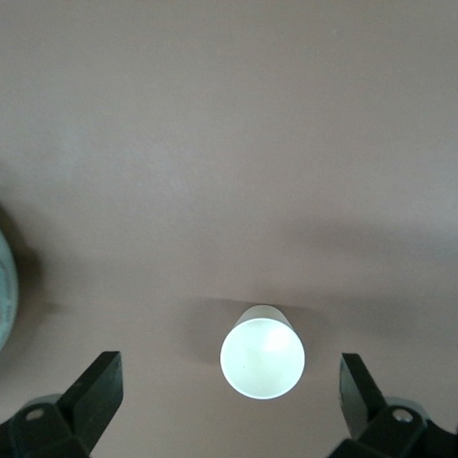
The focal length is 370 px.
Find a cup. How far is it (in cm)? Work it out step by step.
Position in the image: (262, 351)
Edge pixels: (234, 327), (293, 386)
Size in pixels = √((293 - 234)² + (386 - 327)²) = 83 px
Actual size ≈ 7.7 cm
Distance = focal length × actual size / size in pixels = 370 × 7.7 / 83 = 34.3 cm
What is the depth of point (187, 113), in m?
0.398
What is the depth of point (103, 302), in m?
0.417
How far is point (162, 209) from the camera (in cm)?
40.7
